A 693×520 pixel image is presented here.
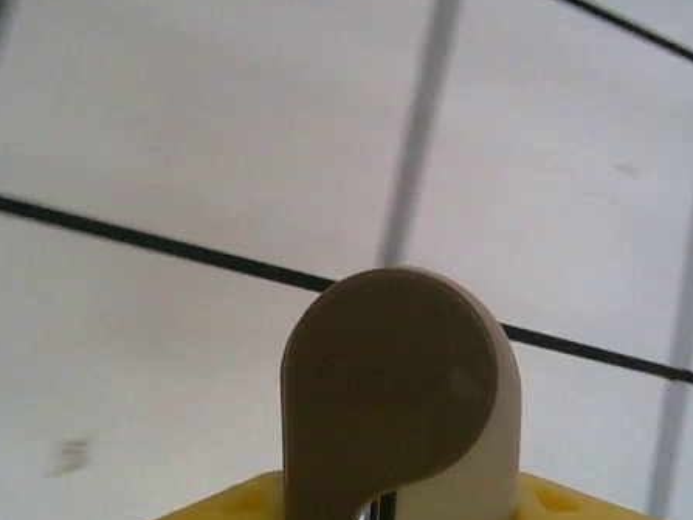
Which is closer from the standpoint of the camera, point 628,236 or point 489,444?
point 489,444

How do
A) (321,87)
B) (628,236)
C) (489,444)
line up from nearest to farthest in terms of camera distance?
(489,444), (321,87), (628,236)

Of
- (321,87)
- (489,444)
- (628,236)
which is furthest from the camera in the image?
(628,236)

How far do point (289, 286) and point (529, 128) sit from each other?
0.082 meters

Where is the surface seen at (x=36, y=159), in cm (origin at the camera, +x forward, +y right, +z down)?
(13.8, -6.7, -2.2)

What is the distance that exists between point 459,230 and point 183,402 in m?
0.082

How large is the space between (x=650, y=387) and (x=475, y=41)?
0.375 ft

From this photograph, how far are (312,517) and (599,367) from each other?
130 millimetres

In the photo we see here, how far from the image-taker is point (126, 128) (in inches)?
5.64

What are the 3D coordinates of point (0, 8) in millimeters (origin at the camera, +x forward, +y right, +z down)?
(138, -75, -54)

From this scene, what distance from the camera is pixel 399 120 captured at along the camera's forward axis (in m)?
0.162

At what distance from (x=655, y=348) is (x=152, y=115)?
15.5cm

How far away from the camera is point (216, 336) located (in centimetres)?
14.5

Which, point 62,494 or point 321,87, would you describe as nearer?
point 62,494

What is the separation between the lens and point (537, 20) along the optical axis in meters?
0.176

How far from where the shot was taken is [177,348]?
0.143 meters

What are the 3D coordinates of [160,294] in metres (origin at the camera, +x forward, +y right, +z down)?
(0.143, -0.042, 0.008)

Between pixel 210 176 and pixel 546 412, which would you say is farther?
pixel 546 412

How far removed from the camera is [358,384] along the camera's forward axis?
0.071 metres

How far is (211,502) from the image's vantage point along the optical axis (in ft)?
0.263

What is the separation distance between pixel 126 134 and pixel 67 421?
2.56 inches

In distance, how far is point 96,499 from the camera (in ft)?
0.445

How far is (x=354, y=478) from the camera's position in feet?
0.232
